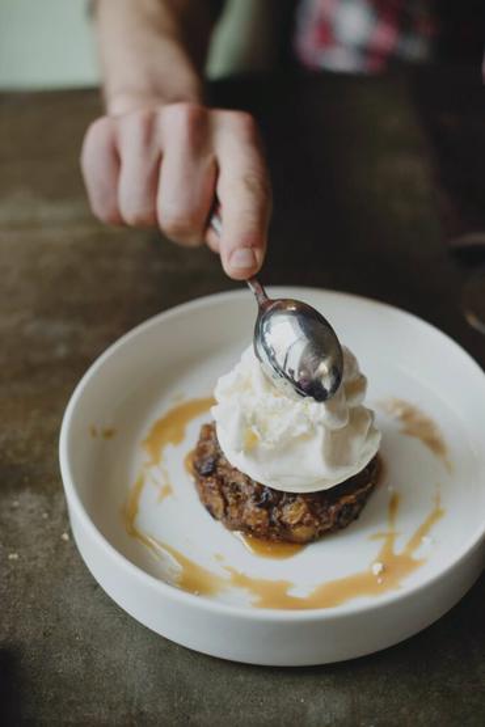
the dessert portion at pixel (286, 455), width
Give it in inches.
3.4 in, roughly.
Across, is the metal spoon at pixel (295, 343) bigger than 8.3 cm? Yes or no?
no
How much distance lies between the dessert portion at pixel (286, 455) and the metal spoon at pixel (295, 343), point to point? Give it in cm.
Approximately 4.9 cm.
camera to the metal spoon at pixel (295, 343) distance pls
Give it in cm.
Roughly 56.7 cm from the viewpoint.
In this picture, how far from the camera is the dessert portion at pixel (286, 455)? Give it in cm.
The camera is 55.9 cm from the dessert portion at pixel (286, 455).
